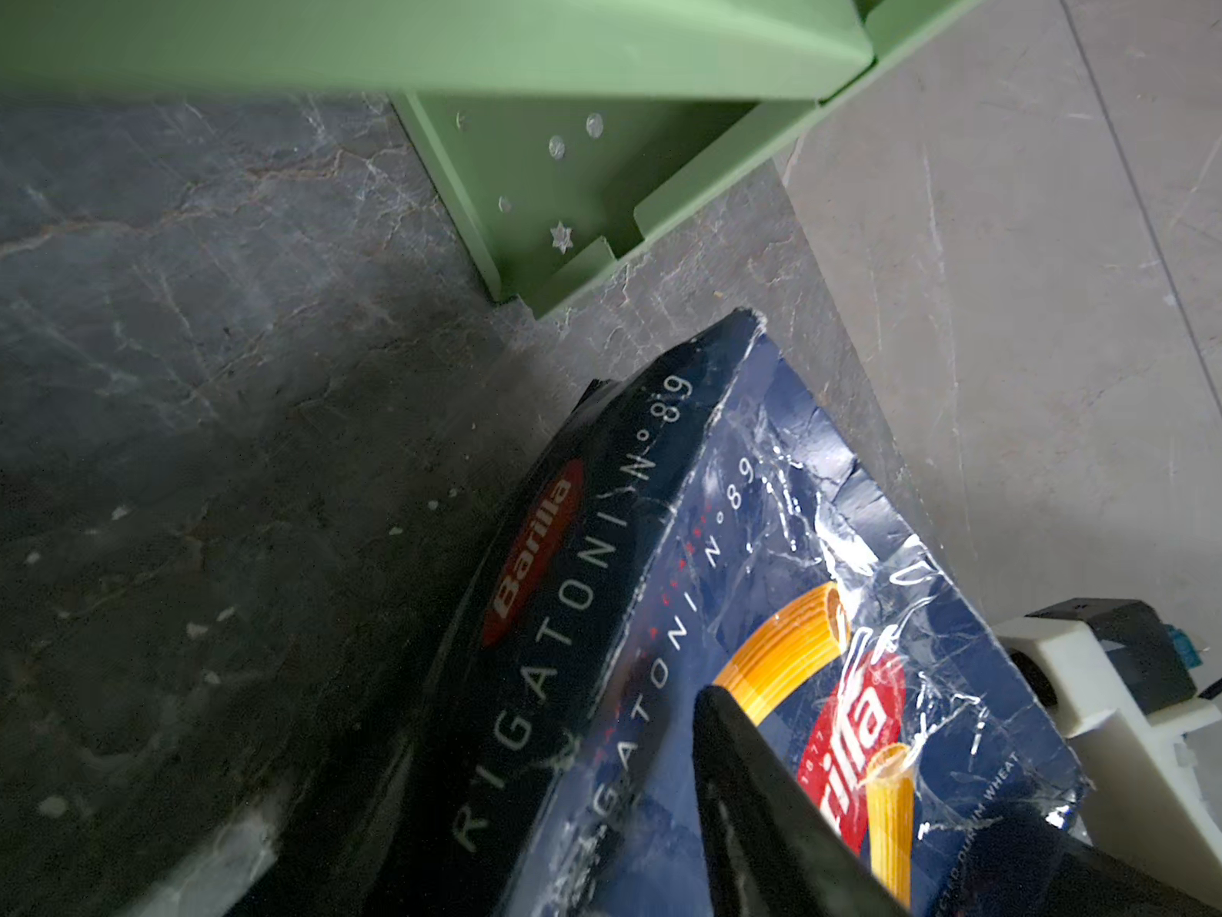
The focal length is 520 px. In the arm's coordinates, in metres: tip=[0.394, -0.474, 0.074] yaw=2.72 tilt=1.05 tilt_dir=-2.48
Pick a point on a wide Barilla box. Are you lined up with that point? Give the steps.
Wide Barilla box: at (901, 719)
Going straight down, the gripper lands at: (565, 729)
Gap right in the image ≈ 0.112 m
Gap up in the image ≈ -0.005 m
Image right, in the arm's axes = (cos(yaw), sin(yaw)) = (cos(2.72), sin(2.72)) = (-0.912, 0.409)
Image up, in the arm's axes = (-sin(yaw), cos(yaw)) = (-0.409, -0.912)
Move = gap right × image right + gap up × image up = 0.112 × (-0.912, 0.409) + (-0.005) × (-0.409, -0.912) = (-0.100, 0.050) m
New position = tip + move = (0.394, -0.474) + (-0.100, 0.050) = (0.294, -0.424) m
Distance to move = √((-0.100)² + 0.050²) = 0.112 m
Lined up (within 0.02 m)? 0.112 ≥ 0.02, so no
